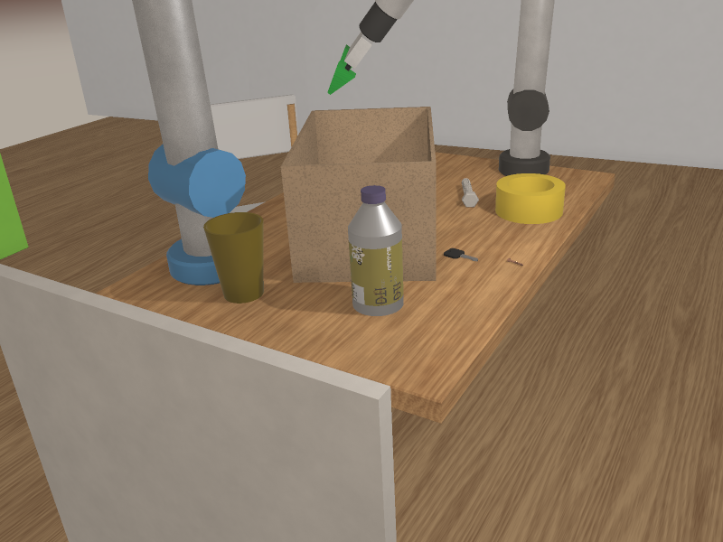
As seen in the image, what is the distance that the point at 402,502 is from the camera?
179.8cm

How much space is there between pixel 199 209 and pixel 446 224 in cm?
41.1

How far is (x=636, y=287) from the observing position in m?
2.769

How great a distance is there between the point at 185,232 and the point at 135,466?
0.324 m

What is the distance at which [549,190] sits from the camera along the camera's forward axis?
1.088 meters

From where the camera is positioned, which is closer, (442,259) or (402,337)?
(402,337)

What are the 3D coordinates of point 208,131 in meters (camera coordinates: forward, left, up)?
(0.896, 0.204, 0.186)

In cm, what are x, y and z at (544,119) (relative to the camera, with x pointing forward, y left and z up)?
(122.9, -33.4, 27.6)

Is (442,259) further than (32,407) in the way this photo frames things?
Yes

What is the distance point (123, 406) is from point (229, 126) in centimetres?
178.2

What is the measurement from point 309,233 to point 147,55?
302 mm

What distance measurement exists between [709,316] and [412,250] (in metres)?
2.061

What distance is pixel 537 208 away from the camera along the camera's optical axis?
1.076m

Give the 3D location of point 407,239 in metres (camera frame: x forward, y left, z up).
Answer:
(0.907, -0.061, 0.042)

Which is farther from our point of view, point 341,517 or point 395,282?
point 395,282

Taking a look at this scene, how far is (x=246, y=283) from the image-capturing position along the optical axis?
0.888 m

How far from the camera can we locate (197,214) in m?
0.930

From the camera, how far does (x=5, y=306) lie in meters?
0.802

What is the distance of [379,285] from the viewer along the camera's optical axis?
2.737 ft

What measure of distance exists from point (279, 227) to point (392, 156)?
22.9 centimetres

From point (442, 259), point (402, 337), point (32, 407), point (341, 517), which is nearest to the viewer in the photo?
point (341, 517)

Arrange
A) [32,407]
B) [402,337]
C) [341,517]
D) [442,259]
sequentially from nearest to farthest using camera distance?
[341,517], [402,337], [32,407], [442,259]

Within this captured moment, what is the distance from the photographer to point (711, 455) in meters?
1.895
